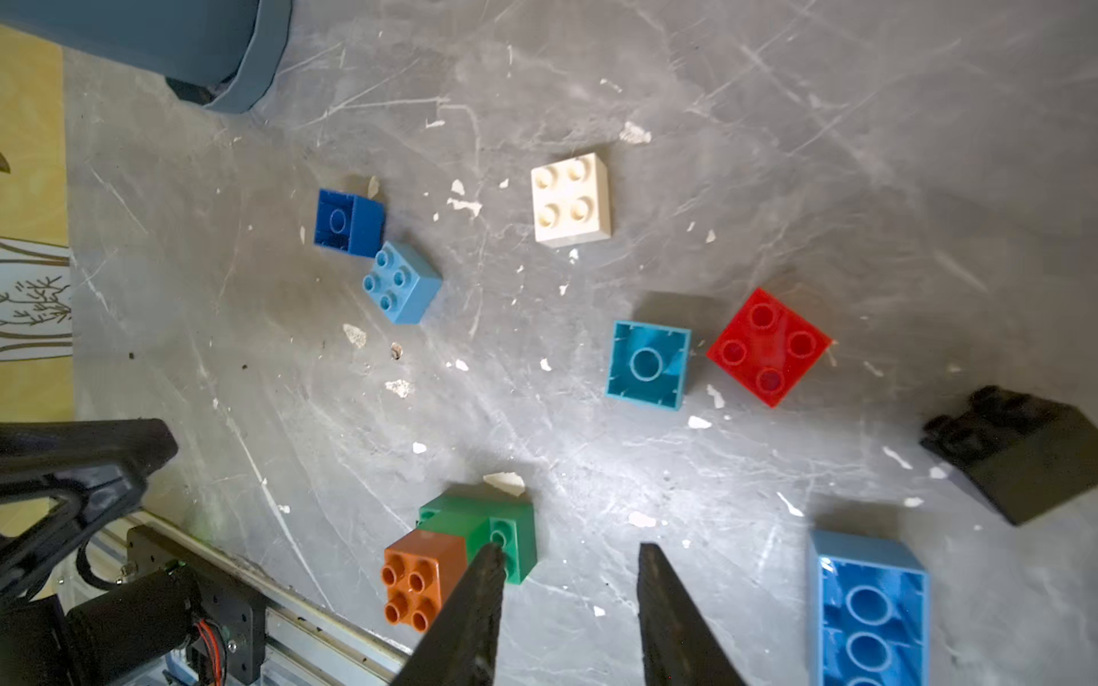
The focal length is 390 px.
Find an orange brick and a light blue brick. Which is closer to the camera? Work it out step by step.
Orange brick: pixel (425, 558), depth ~ 16.8 cm
Light blue brick: pixel (402, 284), depth ~ 21.1 cm
Compare the depths: 16.8 < 21.1
Closer to the camera: orange brick
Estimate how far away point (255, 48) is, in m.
0.257
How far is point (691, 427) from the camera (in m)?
0.179
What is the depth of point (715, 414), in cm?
17.4
